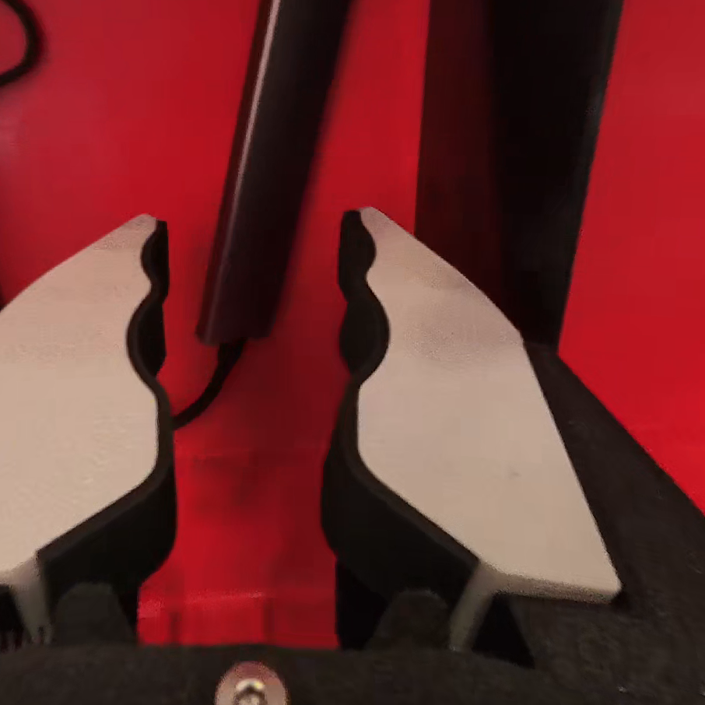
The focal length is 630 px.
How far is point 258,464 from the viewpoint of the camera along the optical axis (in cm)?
20.6

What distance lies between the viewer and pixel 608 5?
0.079 metres

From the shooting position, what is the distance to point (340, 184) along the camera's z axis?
163mm

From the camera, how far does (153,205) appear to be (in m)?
0.157

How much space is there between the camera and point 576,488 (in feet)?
0.260

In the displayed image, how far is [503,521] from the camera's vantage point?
0.074 meters

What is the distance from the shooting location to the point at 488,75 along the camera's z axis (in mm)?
116

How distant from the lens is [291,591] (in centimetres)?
17.3

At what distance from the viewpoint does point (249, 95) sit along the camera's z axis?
0.135 m

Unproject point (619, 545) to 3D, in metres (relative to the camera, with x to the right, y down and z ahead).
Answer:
(0.027, 0.019, 0.074)
